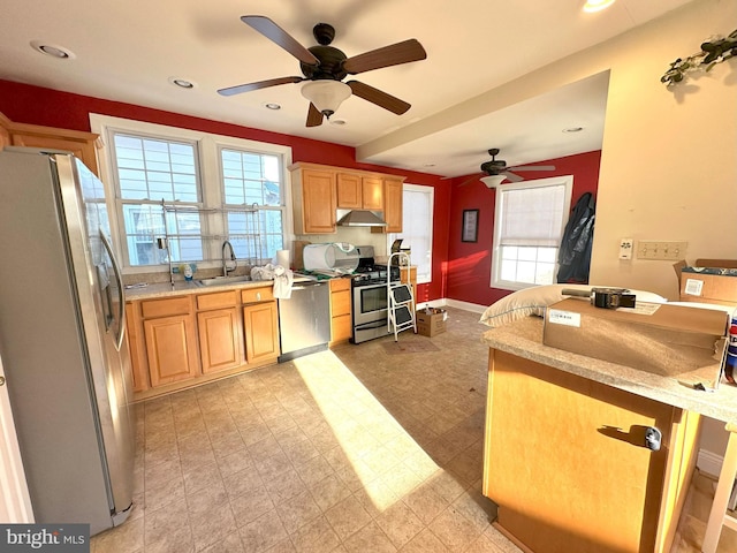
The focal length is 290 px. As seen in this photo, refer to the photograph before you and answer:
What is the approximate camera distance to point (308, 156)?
12.3 feet

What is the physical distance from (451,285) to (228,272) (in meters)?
3.92

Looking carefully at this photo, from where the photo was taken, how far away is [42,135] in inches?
84.7

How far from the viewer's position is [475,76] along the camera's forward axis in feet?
7.28

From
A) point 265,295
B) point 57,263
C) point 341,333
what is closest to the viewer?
point 57,263

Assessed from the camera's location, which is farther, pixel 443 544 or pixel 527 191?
pixel 527 191

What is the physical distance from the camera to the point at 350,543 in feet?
4.33

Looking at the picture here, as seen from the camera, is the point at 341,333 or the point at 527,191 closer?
the point at 341,333

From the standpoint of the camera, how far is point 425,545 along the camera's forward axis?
4.28 ft

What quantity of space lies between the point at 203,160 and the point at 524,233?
4398 millimetres

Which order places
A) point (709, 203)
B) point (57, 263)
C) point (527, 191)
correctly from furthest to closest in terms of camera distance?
point (527, 191), point (709, 203), point (57, 263)

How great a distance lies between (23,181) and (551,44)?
9.29ft

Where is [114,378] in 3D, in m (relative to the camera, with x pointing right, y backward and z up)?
(-1.27, -1.46, -0.51)

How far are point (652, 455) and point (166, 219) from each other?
12.4 ft

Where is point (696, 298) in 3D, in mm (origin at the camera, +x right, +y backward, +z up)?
(1534, -1359, -105)

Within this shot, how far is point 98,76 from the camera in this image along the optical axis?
2203 millimetres

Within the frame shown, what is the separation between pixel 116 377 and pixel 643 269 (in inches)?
120

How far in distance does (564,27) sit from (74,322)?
295 centimetres

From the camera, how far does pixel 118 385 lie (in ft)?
4.98

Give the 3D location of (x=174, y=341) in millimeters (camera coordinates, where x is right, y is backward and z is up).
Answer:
(-1689, -2527, -566)

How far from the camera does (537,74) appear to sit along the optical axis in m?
2.12

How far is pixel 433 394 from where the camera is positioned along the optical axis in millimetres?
2535

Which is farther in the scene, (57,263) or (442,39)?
(442,39)
